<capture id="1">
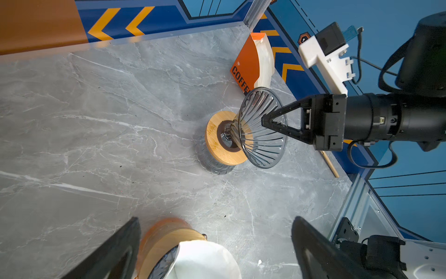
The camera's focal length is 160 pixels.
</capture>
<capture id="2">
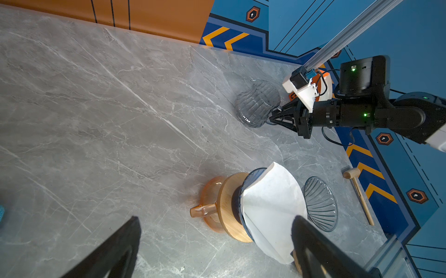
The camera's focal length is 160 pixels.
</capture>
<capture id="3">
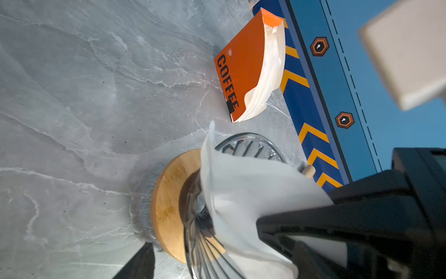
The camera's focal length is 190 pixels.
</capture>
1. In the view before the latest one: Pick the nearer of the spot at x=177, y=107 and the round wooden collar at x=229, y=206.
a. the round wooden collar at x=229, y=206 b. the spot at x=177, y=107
a
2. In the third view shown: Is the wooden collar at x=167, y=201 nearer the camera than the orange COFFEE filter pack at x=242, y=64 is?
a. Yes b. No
a
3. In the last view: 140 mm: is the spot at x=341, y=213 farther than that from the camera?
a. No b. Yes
a
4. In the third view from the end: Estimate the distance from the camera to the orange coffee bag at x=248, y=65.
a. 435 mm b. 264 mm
a
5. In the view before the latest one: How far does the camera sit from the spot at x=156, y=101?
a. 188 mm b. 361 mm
b
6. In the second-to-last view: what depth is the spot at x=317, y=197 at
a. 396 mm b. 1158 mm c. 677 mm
a
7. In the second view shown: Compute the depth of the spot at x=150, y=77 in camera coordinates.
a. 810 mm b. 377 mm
b
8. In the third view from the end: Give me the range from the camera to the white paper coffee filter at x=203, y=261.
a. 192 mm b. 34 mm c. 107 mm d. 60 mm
a
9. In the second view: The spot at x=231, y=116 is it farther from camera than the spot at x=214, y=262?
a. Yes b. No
a
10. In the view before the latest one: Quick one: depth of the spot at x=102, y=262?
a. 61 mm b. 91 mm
a
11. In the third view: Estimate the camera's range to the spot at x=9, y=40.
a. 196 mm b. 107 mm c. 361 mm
a
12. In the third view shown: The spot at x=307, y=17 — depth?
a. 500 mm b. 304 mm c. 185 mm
a
